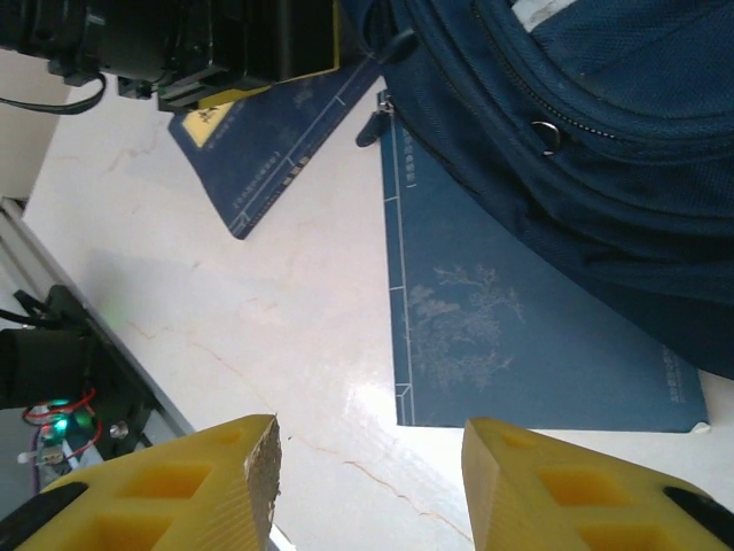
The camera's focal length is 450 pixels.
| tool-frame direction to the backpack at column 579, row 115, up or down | up |
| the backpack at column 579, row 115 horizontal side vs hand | right |
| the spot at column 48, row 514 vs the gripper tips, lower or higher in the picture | lower |
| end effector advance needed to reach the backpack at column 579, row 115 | 5.7 centimetres |
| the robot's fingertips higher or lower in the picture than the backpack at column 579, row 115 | lower |
